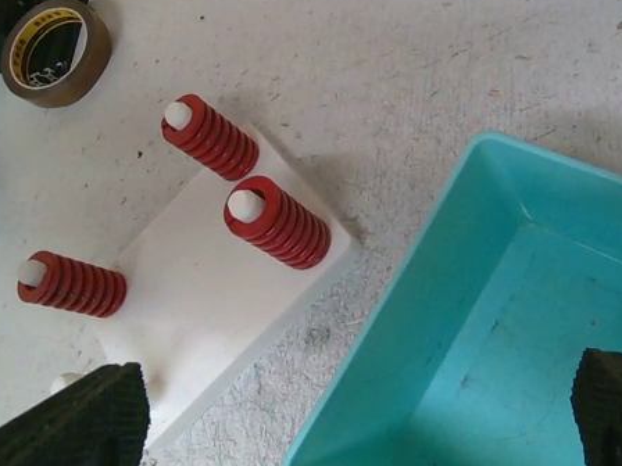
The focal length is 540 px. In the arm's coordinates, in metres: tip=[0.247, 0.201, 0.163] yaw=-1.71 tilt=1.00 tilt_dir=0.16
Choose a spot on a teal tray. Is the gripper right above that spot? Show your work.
Teal tray: at (547, 257)
Spot straight below the gripper: (514, 432)
Error right in the image ≈ 0.023 m
Error up in the image ≈ 0.071 m
Image right, in the arm's axes = (cos(yaw), sin(yaw)) = (cos(-1.71), sin(-1.71)) = (-0.139, -0.990)
Image up, in the arm's axes = (-sin(yaw), cos(yaw)) = (0.990, -0.139)
Move = error right × image right + error up × image up = 0.023 × (-0.139, -0.990) + 0.071 × (0.990, -0.139) = (0.067, -0.033) m
Goal = tip + move = (0.247, 0.201) + (0.067, -0.033) = (0.314, 0.168) m
Length of the move = √(0.067² + (-0.033)²) = 0.075 m
Lined up (within 0.02 m)? 0.075 ≥ 0.02, so no
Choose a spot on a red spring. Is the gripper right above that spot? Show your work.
Red spring: at (211, 139)
Spot straight below the gripper: (514, 432)
Error right in the image ≈ -0.131 m
Error up in the image ≈ 0.147 m
Image right, in the arm's axes = (cos(yaw), sin(yaw)) = (cos(-1.71), sin(-1.71)) = (-0.139, -0.990)
Image up, in the arm's axes = (-sin(yaw), cos(yaw)) = (0.990, -0.139)
Move = error right × image right + error up × image up = -0.131 × (-0.139, -0.990) + 0.147 × (0.990, -0.139) = (0.164, 0.109) m
Goal = tip + move = (0.247, 0.201) + (0.164, 0.109) = (0.411, 0.310) m
Length of the move = √(0.164² + 0.109²) = 0.197 m
Lined up (within 0.02 m)? 0.197 ≥ 0.02, so no
